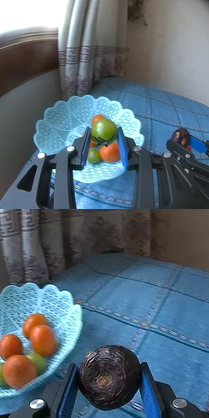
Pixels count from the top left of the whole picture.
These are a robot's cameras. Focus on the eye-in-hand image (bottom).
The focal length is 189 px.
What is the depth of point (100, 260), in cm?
47.5
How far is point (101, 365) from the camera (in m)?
0.109
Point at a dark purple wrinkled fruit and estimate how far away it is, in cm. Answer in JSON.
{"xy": [109, 376], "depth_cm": 10.6}
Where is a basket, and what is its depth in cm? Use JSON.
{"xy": [37, 299], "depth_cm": 29.9}
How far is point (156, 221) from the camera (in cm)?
93.9
